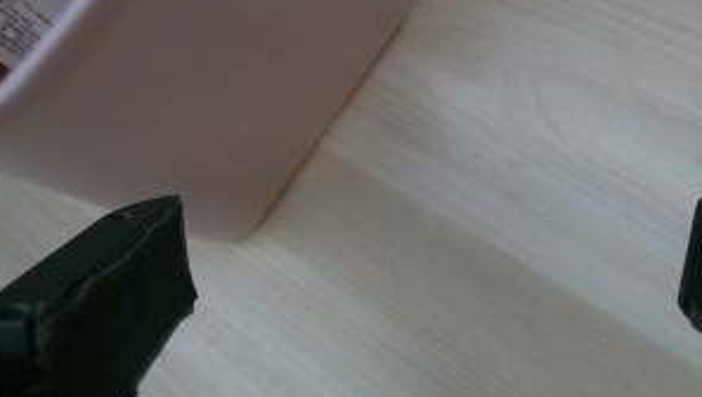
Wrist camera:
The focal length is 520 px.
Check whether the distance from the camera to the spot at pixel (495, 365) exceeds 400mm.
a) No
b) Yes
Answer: a
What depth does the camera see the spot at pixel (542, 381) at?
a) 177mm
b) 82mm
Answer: a
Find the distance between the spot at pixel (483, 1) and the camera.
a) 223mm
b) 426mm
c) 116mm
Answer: a
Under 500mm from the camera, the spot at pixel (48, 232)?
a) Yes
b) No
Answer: a
